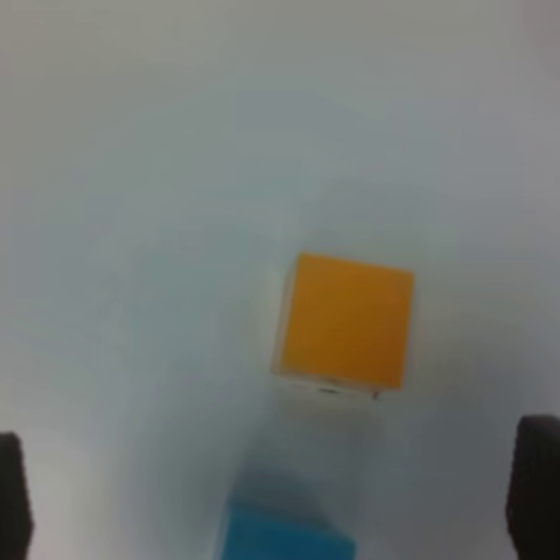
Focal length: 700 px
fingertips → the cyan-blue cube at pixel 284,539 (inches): 4
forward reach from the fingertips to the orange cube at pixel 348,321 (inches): 4
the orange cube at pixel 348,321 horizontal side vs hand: right
